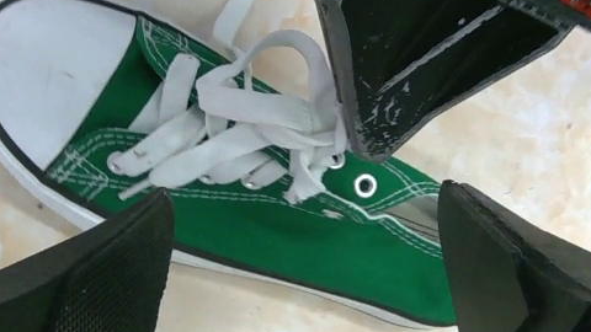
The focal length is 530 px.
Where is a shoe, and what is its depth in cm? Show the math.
Pixel: (117, 111)
Edges: (184, 264), (244, 52)
Apparent size = sqrt((244 - 184)^2 + (264 - 52)^2) = 220 px
Actual size ≈ 9.2 cm
Depth = focal length * actual size / apparent size = 530 * 9.2 / 220 = 22.2 cm
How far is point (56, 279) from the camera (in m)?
0.079
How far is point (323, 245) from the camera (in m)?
0.230
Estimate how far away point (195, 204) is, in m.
0.213
